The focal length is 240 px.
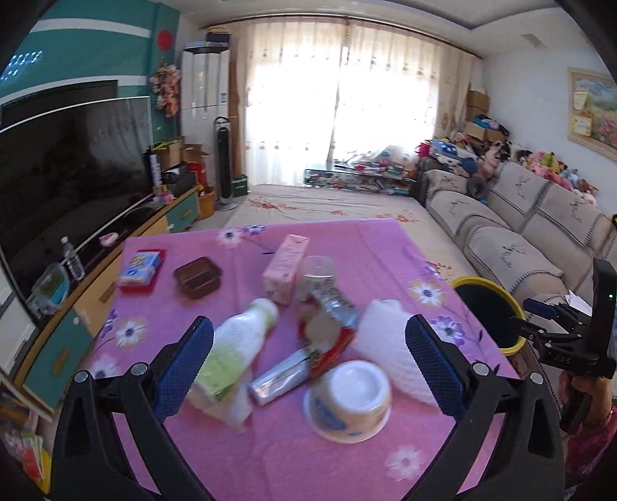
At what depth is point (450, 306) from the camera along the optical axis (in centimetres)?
34.9

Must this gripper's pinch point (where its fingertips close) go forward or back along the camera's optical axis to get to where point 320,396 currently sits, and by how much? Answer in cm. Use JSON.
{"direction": "forward", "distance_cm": 6.3}

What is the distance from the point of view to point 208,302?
0.338m

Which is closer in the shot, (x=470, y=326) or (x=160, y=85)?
(x=470, y=326)

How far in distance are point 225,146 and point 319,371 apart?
237.2 centimetres

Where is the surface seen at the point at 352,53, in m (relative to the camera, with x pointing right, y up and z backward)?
(0.530, 2.298, -1.951)

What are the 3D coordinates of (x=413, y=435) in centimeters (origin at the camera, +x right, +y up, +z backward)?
(11.7, -19.7, -18.1)

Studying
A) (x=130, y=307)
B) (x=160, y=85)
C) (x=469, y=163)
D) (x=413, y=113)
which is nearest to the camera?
(x=130, y=307)

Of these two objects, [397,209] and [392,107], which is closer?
[397,209]

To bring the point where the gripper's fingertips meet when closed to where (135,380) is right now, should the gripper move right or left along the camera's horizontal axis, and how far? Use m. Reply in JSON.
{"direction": "left", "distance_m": 0.055}

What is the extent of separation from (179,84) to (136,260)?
2336 mm

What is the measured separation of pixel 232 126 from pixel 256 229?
2.418 meters

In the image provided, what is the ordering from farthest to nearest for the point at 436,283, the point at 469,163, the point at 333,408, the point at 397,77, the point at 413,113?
1. the point at 413,113
2. the point at 397,77
3. the point at 469,163
4. the point at 436,283
5. the point at 333,408

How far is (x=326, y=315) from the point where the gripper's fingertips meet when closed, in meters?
0.119

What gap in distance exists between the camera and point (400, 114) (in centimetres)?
232.0

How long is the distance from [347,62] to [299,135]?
43.29 inches

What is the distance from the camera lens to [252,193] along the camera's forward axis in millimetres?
2299

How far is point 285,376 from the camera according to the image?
22.7cm

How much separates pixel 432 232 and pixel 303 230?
1672 millimetres

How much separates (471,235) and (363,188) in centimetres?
138.4

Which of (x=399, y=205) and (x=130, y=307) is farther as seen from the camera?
(x=399, y=205)

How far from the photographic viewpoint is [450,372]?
6.4cm

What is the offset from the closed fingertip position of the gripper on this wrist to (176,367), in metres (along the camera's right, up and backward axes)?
(-0.047, -0.006, 0.061)

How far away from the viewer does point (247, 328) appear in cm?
24.4

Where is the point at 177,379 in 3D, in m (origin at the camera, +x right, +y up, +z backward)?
(-0.047, -0.046, -0.069)

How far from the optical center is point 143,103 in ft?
4.039

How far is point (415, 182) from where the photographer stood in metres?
2.455
